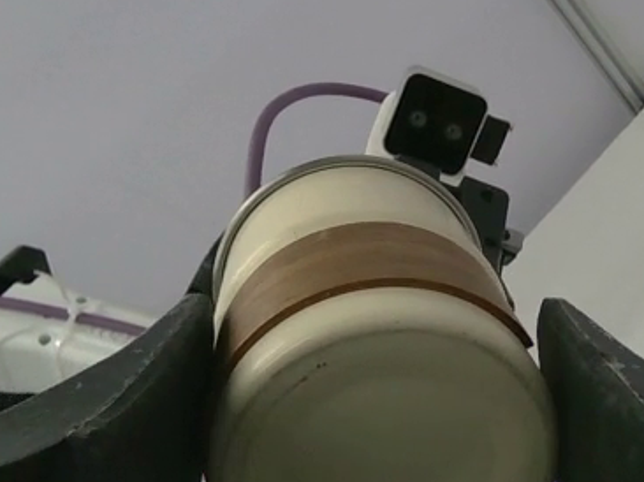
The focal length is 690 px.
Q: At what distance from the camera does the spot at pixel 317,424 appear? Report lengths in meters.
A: around 0.110 m
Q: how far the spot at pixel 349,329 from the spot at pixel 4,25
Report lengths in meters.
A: around 0.821 m
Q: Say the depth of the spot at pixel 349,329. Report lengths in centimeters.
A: around 10.6 cm
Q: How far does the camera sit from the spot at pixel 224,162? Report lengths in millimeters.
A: around 879 mm
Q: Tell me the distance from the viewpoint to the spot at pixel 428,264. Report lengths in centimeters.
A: around 12.1 cm
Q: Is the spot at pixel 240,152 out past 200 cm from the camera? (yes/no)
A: no
